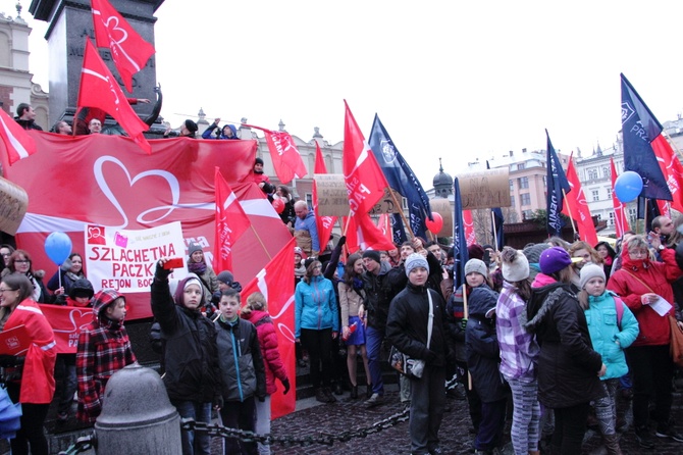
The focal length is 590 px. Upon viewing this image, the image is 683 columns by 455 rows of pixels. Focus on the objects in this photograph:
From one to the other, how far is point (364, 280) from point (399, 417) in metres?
2.96

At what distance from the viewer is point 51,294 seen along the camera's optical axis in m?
7.28

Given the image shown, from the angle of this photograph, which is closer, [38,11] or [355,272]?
[355,272]

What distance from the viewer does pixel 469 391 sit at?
6004 mm

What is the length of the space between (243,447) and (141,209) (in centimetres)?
493

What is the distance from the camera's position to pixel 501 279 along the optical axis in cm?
695

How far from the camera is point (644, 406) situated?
19.0 feet

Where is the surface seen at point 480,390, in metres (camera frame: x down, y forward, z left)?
(1.50, 5.47, -1.28)

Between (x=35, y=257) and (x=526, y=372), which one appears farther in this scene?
(x=35, y=257)

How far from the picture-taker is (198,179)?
10094mm

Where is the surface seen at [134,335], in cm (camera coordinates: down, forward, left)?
(133, 736, 257)

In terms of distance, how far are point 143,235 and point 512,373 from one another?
494 cm

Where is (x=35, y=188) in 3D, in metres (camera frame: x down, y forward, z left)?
(-0.55, 8.35, 4.31)

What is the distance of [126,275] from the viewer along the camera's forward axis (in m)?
7.79

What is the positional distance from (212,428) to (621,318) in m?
3.75

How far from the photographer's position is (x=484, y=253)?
9.20 metres

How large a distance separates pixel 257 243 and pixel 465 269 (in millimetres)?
4652

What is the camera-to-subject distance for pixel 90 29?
36.1 feet

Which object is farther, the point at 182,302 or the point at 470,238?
the point at 470,238

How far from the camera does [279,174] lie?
1498 centimetres

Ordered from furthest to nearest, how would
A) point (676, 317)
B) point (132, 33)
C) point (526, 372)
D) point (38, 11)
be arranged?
point (38, 11) > point (132, 33) > point (676, 317) > point (526, 372)

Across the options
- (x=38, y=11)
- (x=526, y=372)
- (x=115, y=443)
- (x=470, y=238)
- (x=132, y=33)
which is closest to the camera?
(x=115, y=443)

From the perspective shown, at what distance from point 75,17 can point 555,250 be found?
9.85m
